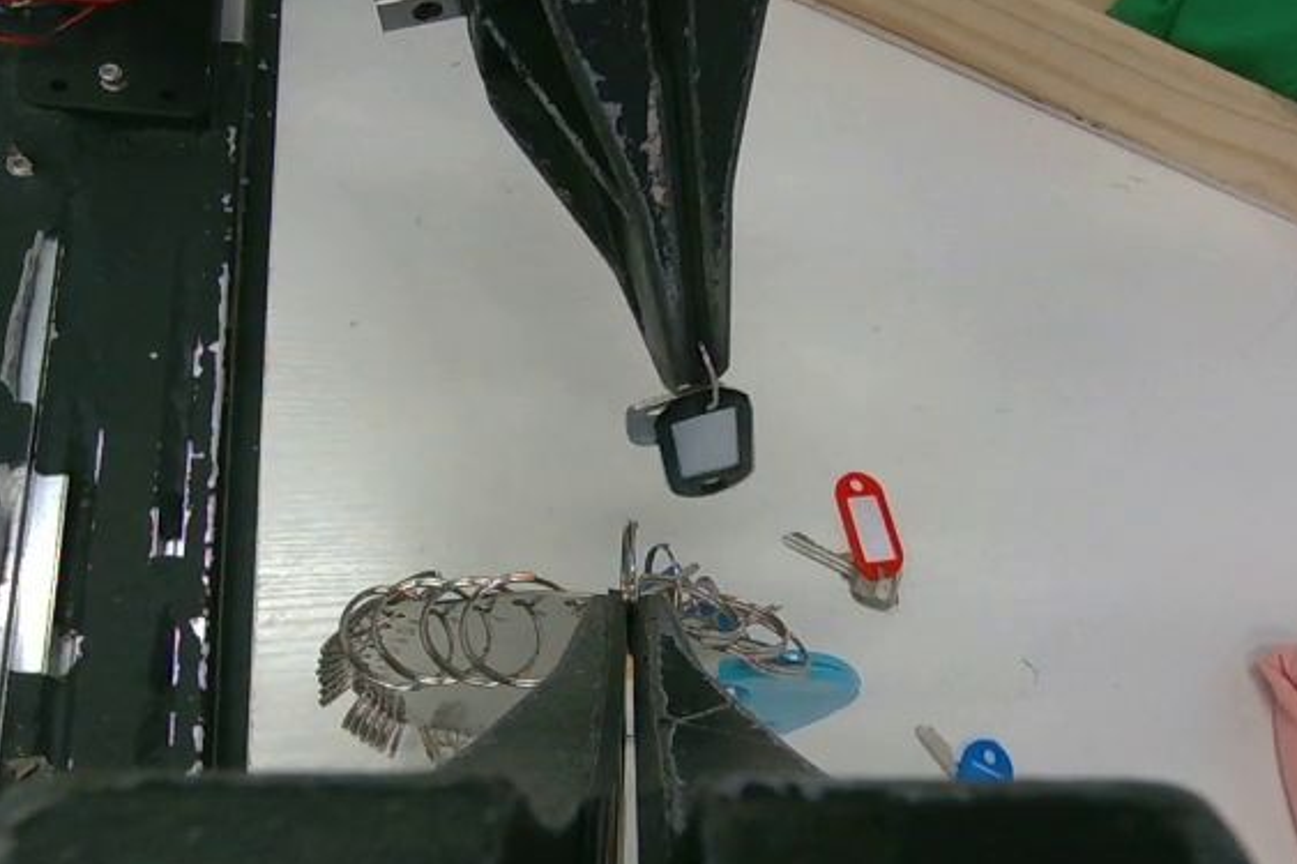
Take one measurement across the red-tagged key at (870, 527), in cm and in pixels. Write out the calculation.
Physical size ≈ 4.8 cm
Endpoints: (857, 474), (883, 579)
Apparent size = sqrt((883 - 857)^2 + (579 - 474)^2) = 108 px
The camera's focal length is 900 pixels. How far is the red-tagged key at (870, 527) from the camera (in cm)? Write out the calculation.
Distance = focal length * physical size / apparent size = 900 * 4.8 / 108 = 40.0 cm
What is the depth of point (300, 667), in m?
0.309
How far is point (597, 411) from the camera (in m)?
0.371
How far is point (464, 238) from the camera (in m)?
0.386
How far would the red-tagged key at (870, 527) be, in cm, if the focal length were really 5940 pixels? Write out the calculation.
Distance = focal length * physical size / apparent size = 5940 * 4.8 / 108 = 264.0 cm
